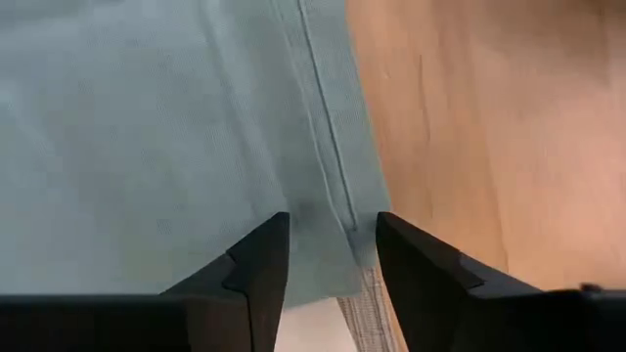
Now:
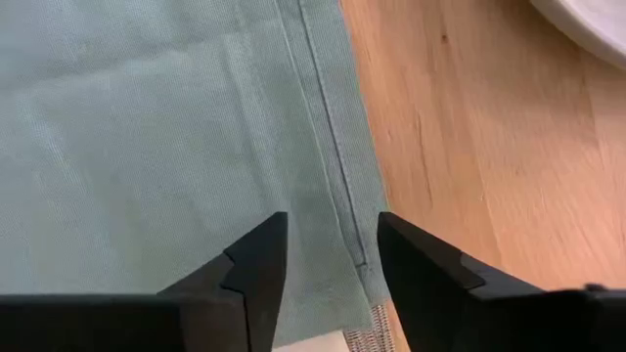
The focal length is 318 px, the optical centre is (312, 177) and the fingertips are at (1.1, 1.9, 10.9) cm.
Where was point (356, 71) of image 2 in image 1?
[347, 20]
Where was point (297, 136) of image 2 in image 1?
[283, 99]
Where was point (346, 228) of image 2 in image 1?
[336, 194]
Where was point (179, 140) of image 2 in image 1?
[156, 98]
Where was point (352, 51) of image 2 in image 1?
out of view
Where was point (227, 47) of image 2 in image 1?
out of view
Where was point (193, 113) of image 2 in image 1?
[168, 65]
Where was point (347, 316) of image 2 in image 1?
[337, 283]
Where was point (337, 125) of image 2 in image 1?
[327, 86]
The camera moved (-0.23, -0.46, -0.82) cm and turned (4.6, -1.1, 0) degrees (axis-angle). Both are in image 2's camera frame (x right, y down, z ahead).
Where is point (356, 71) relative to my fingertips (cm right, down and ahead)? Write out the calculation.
Same point in image 1: (347, 20)
Lens distortion: small
Corrected for the turn = (347, 20) rotated by (-4.6, 1.1, 0) degrees = (352, 50)
Disparity in y = 50 - 71 = -21 px
Pixels from centre = 50 - 177 = -127 px
Depth = (focal length × move down - pixels from centre × move ahead) / disparity = (318 × (-0.46) - (-127) × (-0.82)) / (-21) = (-146.28 - 104.14) / (-21) = -250.42 / (-21) = 11.9 cm
Right of the camera = (x - centre x) × depth / focal length = (356 - 312) × 11.9 / 318 = 1.6 cm
Down from the camera = (y - centre y) × depth / focal length = (71 - 177) × 11.9 / 318 = -4.0 cm
Offset = (right, down, depth) - fingertips = (1.6, -4.0, 11.9) - (1.1, 1.9, 10.9) = (0.5, -5.9, 1.0) cm
Is that point where the fingertips would close? no
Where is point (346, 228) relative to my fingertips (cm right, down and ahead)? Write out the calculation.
Same point in image 1: (336, 194)
Lens distortion: small
Corrected for the turn = (336, 194) rotated by (-4.6, 1.1, 0) degrees = (342, 220)
Disparity in y = 220 - 228 = -8 px, too small to triangulate
Depth by eye ≈ 12.7 cm
Right of the camera = (x - centre x) × depth / focal length = (346 - 312) × 12.7 / 318 = 1.4 cm
Down from the camera = (y - centre y) × depth / focal length = (228 - 177) × 12.7 / 318 = 2.0 cm
Offset = (right, down, depth) - fingertips = (1.4, 2.0, 12.7) - (1.1, 1.9, 10.9) = (0.3, 0.1, 1.8) cm
Is that point where the fingertips would close? no
